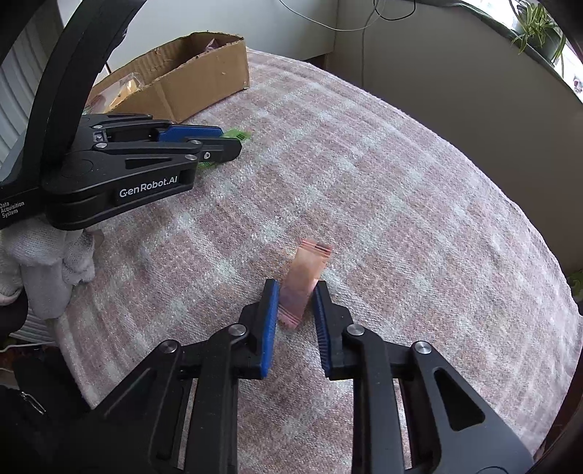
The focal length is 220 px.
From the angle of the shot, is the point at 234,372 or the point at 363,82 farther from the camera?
the point at 363,82

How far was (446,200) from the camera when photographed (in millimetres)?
154

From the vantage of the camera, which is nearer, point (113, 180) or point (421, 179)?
point (113, 180)

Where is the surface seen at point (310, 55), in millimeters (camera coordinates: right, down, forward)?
(54, -520, 517)

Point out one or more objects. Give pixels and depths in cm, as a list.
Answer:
- pink wrapped candy [304,279]: 11.7 cm
- box [190,80]: 16.1 cm

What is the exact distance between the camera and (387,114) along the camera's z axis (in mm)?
199

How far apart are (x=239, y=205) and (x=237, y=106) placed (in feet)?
0.413

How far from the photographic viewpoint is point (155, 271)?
0.420 feet

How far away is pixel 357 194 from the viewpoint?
0.510ft

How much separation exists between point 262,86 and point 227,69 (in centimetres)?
5.2

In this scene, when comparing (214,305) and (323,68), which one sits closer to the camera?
(214,305)

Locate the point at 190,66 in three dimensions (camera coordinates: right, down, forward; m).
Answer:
(-0.093, -0.150, 0.148)

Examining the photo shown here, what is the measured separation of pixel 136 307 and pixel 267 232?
0.104 metres

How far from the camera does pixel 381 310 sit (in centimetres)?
12.1

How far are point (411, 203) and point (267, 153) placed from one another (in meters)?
0.118

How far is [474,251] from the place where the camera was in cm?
13.4

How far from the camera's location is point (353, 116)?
195 millimetres

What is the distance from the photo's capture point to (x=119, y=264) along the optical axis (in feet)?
0.423
